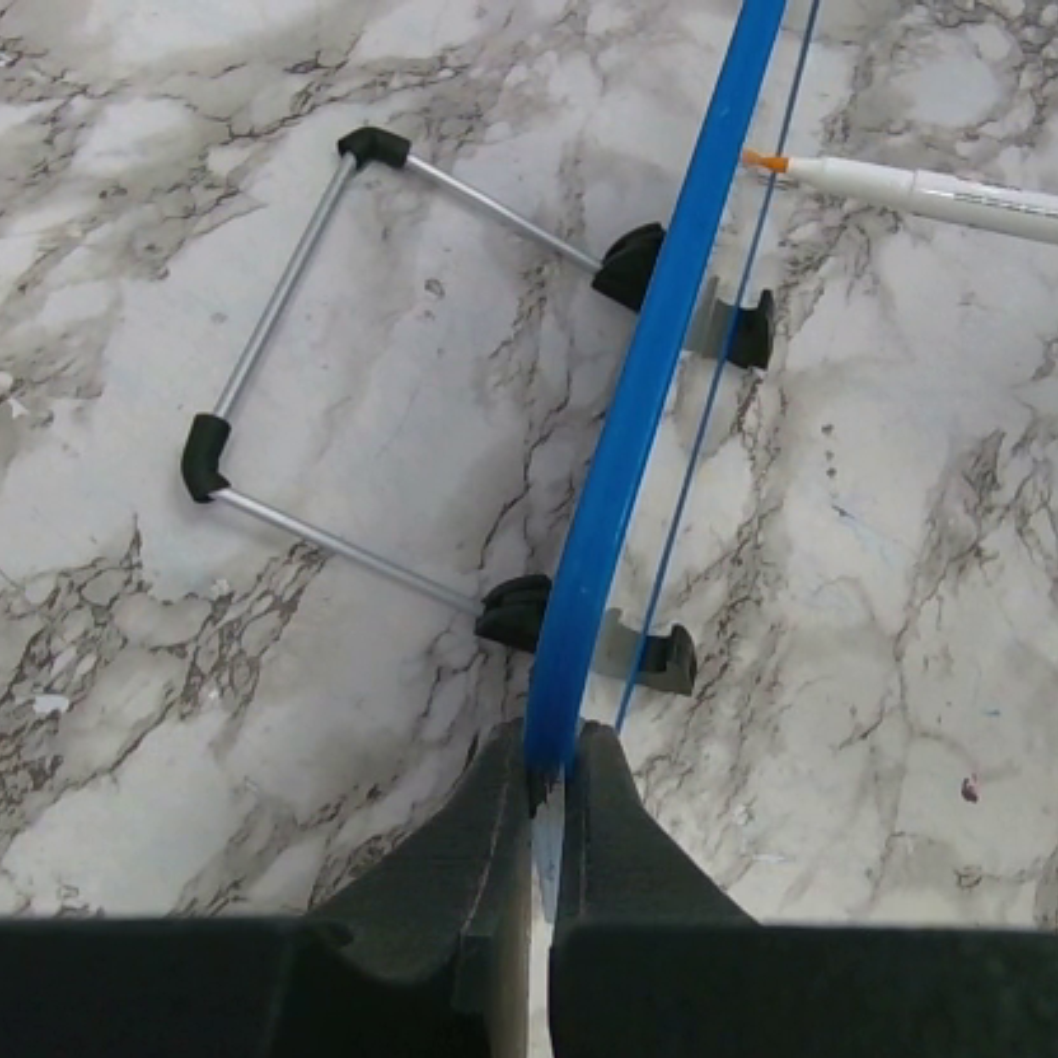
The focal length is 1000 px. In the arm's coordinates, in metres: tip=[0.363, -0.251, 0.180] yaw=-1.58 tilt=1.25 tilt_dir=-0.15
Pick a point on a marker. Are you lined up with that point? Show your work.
Marker: at (1021, 214)
Spot straight below the gripper: (359, 859)
Error right in the image ≈ 0.107 m
Error up in the image ≈ 0.131 m
Image right, in the arm's axes = (cos(yaw), sin(yaw)) = (cos(-1.58), sin(-1.58)) = (-0.009, -1.000)
Image up, in the arm's axes = (-sin(yaw), cos(yaw)) = (1.000, -0.009)
Move = error right × image right + error up × image up = 0.107 × (-0.009, -1.000) + 0.131 × (1.000, -0.009) = (0.130, -0.108) m
Target = tip + move = (0.363, -0.251) + (0.130, -0.108) = (0.493, -0.359) m
Length of the move = √(0.130² + (-0.108)²) = 0.169 m
Lined up (within 0.02 m)? 0.169 ≥ 0.02, so no
